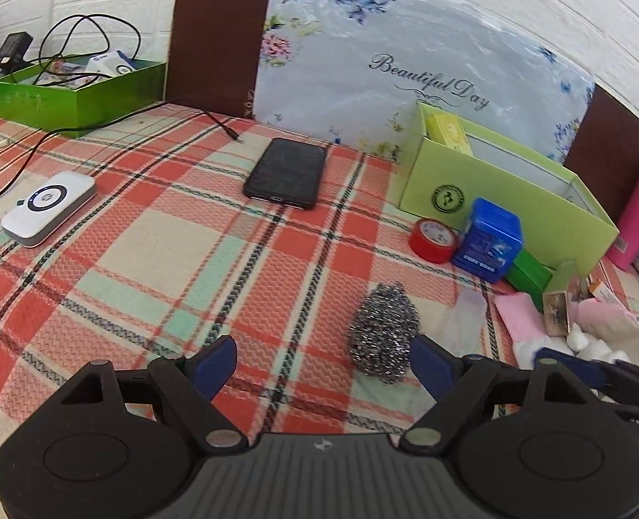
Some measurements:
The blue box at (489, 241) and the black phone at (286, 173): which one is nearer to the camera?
The blue box
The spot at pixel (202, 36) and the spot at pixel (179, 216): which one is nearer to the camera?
The spot at pixel (179, 216)
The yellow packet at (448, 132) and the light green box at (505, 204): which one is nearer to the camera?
The light green box
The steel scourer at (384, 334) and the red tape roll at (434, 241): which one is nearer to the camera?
The steel scourer
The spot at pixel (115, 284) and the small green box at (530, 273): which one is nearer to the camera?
The spot at pixel (115, 284)
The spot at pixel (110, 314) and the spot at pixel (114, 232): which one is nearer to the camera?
The spot at pixel (110, 314)
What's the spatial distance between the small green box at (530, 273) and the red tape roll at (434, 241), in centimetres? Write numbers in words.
Eleven centimetres
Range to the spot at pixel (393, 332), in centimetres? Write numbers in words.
Nineteen centimetres
